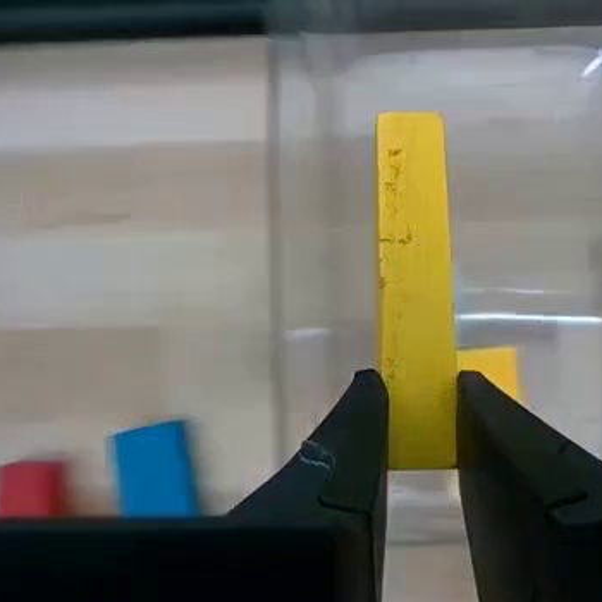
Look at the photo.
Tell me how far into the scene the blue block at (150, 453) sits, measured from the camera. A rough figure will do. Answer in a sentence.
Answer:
Seen from the camera, the blue block at (150, 453) lies at a depth of 24cm.
